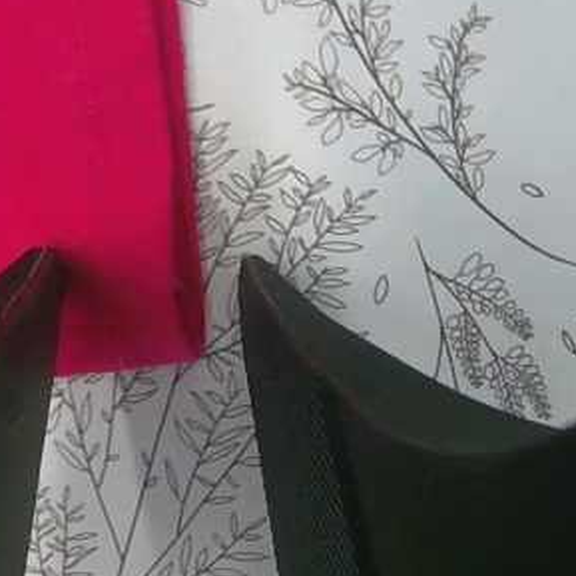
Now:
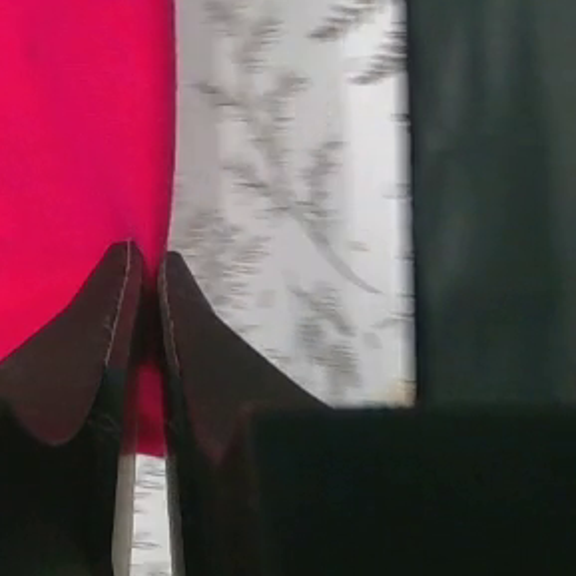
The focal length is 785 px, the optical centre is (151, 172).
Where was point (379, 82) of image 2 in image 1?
out of view
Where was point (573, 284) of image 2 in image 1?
out of view
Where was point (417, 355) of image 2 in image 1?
out of view
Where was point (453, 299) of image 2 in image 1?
out of view
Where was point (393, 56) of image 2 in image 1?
out of view
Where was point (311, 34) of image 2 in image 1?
out of view
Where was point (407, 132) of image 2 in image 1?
out of view
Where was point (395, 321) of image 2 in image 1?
out of view
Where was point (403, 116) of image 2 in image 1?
out of view
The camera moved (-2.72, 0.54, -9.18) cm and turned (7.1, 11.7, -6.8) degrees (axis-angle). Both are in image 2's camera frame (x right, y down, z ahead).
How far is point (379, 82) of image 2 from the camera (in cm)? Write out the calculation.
Same point in image 1: out of view, so can't triangulate
Depth by eye ≈ 25.1 cm
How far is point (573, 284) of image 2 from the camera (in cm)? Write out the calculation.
Same point in image 1: out of view, so can't triangulate
Depth by eye ≈ 25.2 cm
